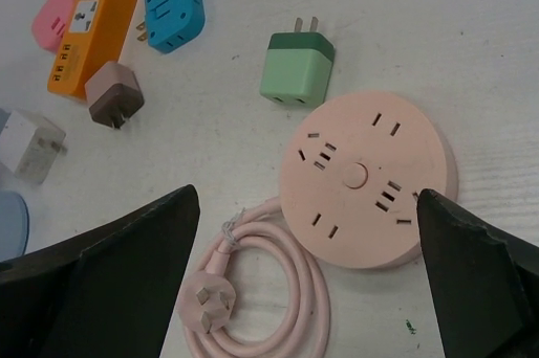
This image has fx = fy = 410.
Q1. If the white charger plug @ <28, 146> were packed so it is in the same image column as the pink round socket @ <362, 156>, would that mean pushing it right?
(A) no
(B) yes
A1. B

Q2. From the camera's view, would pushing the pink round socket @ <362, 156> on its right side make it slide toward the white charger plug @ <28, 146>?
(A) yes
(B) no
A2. A

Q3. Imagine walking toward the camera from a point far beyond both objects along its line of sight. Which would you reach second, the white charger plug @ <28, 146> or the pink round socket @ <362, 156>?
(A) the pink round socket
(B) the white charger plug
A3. A

